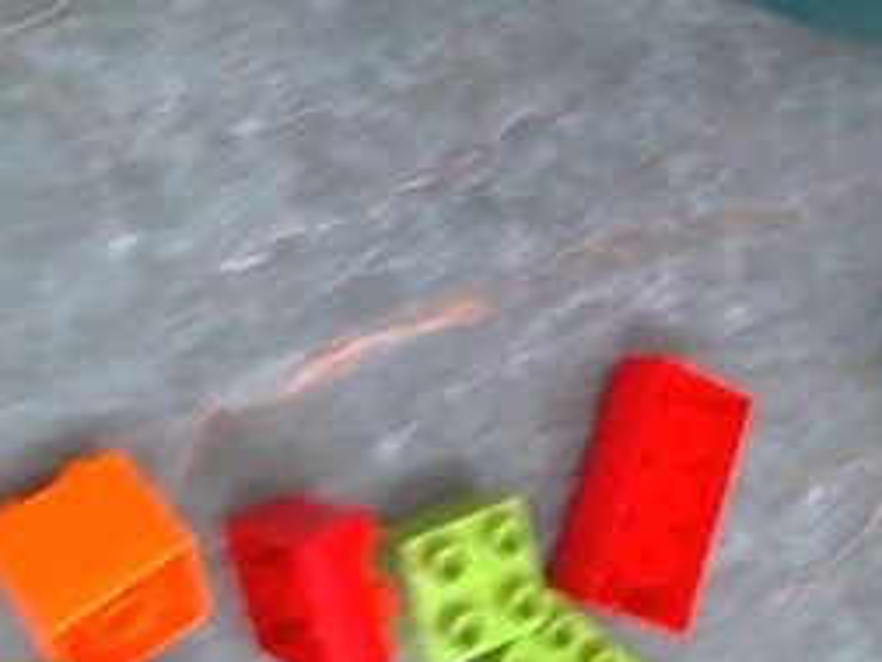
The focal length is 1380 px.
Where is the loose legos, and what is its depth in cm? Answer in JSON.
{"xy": [638, 488], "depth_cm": 34.3}
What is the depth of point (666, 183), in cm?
37.8
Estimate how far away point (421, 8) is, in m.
0.341
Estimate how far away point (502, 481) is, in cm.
34.4
